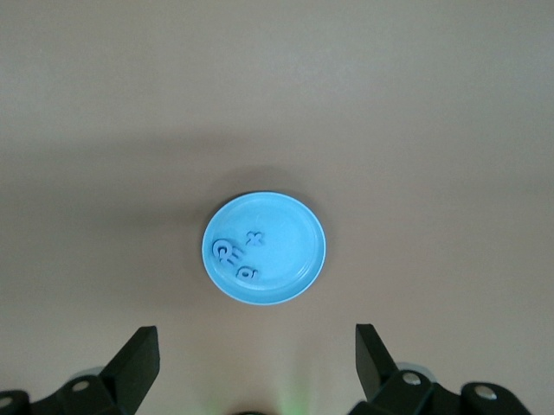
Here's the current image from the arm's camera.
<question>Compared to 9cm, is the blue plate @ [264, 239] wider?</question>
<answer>yes</answer>
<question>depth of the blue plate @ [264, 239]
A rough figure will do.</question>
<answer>21in</answer>
